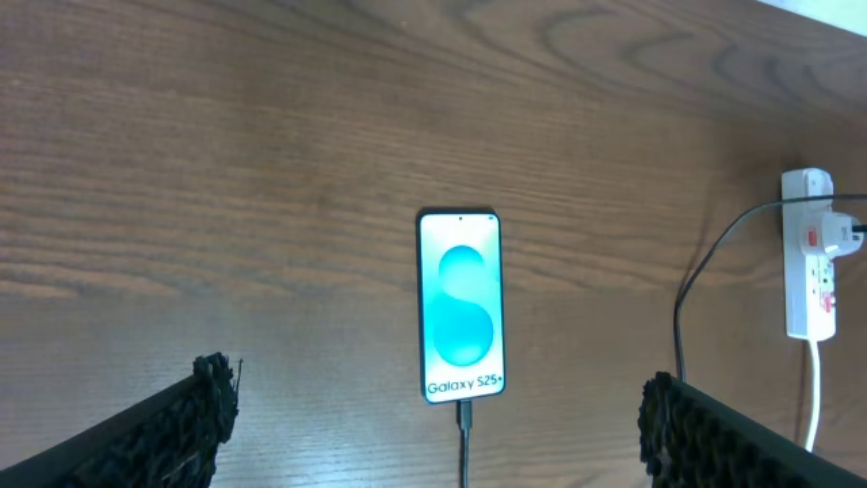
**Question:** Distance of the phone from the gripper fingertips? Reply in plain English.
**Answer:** Estimated at 28.0 centimeters.

